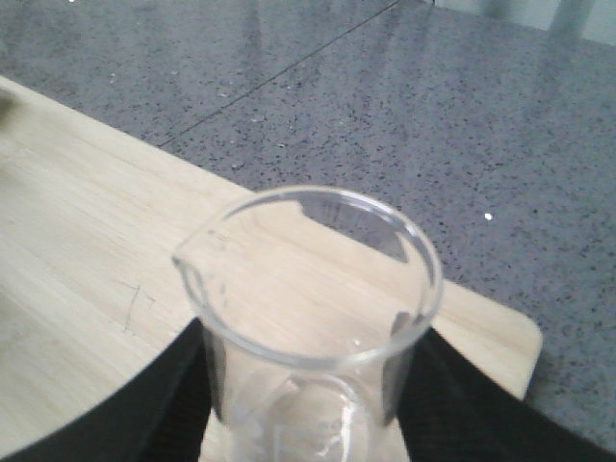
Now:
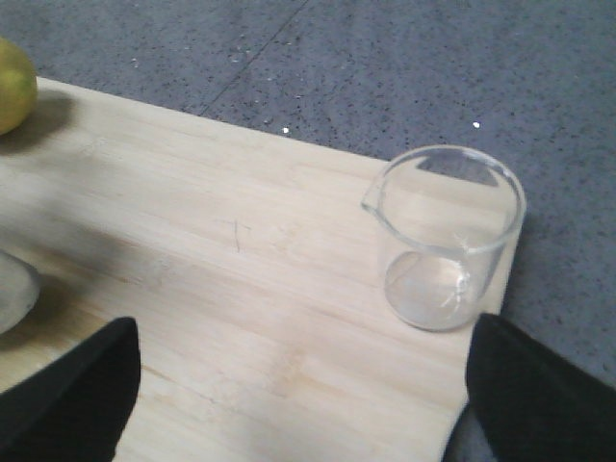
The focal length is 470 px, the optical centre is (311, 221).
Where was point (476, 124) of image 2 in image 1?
[488, 216]
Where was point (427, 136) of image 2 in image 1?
[424, 219]
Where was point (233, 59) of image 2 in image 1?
[221, 92]
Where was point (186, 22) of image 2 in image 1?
[184, 48]
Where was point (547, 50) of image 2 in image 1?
[586, 144]
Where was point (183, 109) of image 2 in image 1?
[143, 135]
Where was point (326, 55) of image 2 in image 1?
[326, 106]
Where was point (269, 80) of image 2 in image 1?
[254, 121]
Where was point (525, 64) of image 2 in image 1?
[557, 156]
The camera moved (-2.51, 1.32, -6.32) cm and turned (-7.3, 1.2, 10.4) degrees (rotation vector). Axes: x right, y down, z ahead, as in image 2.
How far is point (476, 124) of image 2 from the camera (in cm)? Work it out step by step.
Match in image 1: (488, 216)
Lens distortion: small
With the camera's turn undone = (488, 216) rotated by (7.3, -1.2, -10.4) degrees = (470, 125)
Disparity in x = 470 - 476 = -6 px, too small to triangulate
Estimated depth ~ 29.0 cm
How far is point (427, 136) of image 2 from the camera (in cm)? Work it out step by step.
Match in image 1: (424, 219)
Lens distortion: small
With the camera's turn undone = (424, 219) rotated by (7.3, -1.2, -10.4) degrees = (407, 140)
Disparity in x = 407 - 427 = -20 px
Pixels from centre = 407 - 311 = 96 px
Depth = (focal length * move right - pixels from centre * move ahead) / disparity = (470 * (-2.51) - 96 * (-6.32)) / (-20) = (-1179.7 - (-606.72)) / (-20) = -572.98 / (-20) = 28.6 cm
